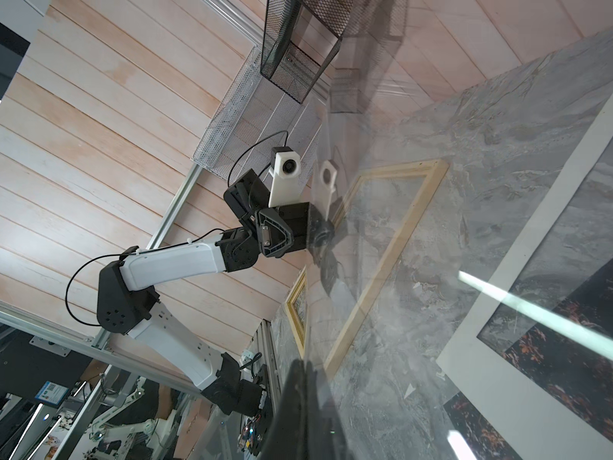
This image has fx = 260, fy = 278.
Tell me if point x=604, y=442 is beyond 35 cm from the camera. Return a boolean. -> false
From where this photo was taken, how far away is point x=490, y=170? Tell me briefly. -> Depth: 35 cm.
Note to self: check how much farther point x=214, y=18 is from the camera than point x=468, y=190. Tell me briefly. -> Point x=214, y=18 is farther by 37 cm.
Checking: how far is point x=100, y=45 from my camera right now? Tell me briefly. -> Point x=100, y=45 sits about 70 cm away.
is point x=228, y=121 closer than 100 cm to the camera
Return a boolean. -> true
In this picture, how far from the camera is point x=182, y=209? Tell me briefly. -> 81 cm from the camera.
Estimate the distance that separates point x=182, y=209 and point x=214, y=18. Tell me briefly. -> approx 54 cm
